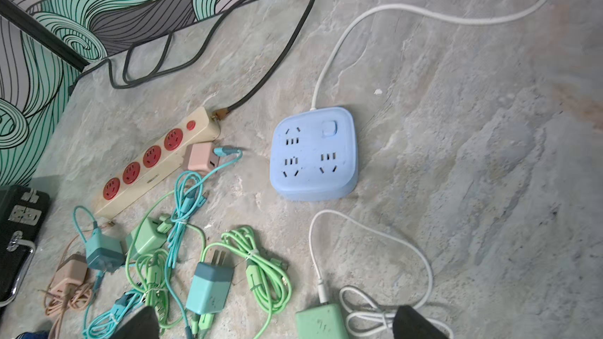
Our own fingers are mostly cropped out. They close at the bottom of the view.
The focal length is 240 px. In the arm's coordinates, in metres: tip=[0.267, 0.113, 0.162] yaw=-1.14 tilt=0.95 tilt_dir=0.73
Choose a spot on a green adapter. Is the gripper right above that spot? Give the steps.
Green adapter: pixel (324, 337)
Where the gripper would land: (332, 309)
Error right in the picture ≈ -0.009 m
Error up in the picture ≈ -0.021 m
Picture right, in the arm's axes = (cos(yaw), sin(yaw)) = (cos(-1.14), sin(-1.14)) = (0.418, -0.909)
Picture up, in the arm's axes = (-sin(yaw), cos(yaw)) = (0.909, 0.418)
Move = error right × picture right + error up × picture up = -0.009 × (0.418, -0.909) + (-0.021) × (0.909, 0.418) = (-0.023, -0.001) m
Target = tip + move = (0.267, 0.113) + (-0.023, -0.001) = (0.244, 0.112) m
Length of the move = √((-0.023)² + (-0.001)²) = 0.023 m
Lined up (within 0.02 m)? 0.023 ≥ 0.02, so no
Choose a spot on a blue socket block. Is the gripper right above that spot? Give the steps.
Blue socket block: pixel (315, 151)
Where the gripper would land: (332, 309)
Error right in the picture ≈ -0.002 m
Error up in the picture ≈ 0.149 m
Picture right, in the arm's axes = (cos(yaw), sin(yaw)) = (cos(-1.14), sin(-1.14)) = (0.418, -0.909)
Picture up, in the arm's axes = (-sin(yaw), cos(yaw)) = (0.909, 0.418)
Move = error right × picture right + error up × picture up = -0.002 × (0.418, -0.909) + 0.149 × (0.909, 0.418) = (0.135, 0.064) m
Target = tip + move = (0.267, 0.113) + (0.135, 0.064) = (0.402, 0.177) m
Length of the move = √(0.135² + 0.064²) = 0.149 m
Lined up (within 0.02 m)? 0.149 ≥ 0.02, so no
